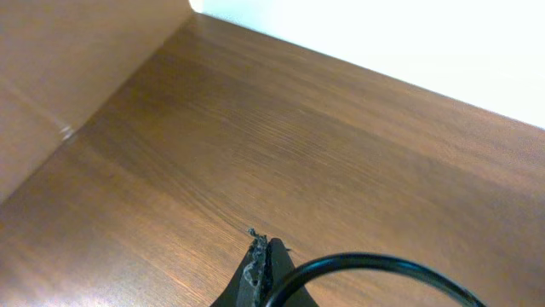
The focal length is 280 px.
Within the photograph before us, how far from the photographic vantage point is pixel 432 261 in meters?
0.400

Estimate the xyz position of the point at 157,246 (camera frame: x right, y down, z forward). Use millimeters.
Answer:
(-184, 145, 436)

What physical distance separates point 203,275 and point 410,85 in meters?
0.514

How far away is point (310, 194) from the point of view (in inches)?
18.10

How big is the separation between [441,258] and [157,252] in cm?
42.9

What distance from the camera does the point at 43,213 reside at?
1.556ft

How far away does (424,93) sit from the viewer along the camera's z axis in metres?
0.542

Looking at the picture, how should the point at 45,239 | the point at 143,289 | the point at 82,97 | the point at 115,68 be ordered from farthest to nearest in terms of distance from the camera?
the point at 115,68, the point at 82,97, the point at 45,239, the point at 143,289

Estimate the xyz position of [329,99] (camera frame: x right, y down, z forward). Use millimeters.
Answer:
(113, -109, 550)

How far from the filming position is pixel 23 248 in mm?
448

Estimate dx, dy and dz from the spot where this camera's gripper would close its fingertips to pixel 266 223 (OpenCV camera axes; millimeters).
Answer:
(-10, 76, 347)

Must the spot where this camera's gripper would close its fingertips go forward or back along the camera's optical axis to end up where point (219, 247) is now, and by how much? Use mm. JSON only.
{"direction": "forward", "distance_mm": 334}

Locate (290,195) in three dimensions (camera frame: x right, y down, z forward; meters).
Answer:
(0.030, 0.069, 0.462)

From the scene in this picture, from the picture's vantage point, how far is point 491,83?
477 millimetres

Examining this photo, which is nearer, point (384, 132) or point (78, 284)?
point (78, 284)

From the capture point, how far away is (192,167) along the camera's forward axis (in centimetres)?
49.8

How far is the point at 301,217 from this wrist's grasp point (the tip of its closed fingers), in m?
0.357

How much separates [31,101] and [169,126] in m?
0.223

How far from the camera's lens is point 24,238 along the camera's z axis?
45.5 cm

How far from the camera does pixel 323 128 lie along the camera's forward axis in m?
0.520

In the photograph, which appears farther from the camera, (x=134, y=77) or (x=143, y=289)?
(x=134, y=77)

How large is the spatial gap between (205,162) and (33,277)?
315 millimetres

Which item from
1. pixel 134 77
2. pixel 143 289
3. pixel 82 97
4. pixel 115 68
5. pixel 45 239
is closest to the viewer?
pixel 143 289

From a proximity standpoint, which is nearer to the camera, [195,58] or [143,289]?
[143,289]

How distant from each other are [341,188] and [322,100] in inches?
7.35

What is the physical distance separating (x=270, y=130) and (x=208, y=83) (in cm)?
18.2

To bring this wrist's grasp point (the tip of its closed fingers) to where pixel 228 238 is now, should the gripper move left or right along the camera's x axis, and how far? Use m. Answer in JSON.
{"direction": "left", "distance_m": 0.069}
